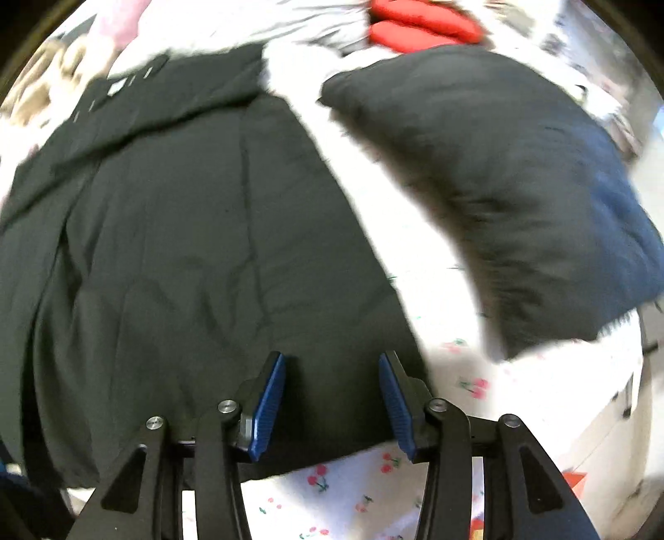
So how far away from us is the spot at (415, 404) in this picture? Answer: Approximately 77 mm
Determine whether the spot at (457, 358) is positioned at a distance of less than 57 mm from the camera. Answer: No
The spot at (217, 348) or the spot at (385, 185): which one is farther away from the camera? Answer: The spot at (385, 185)
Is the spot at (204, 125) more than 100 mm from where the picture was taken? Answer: Yes
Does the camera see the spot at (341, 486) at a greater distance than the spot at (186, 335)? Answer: No
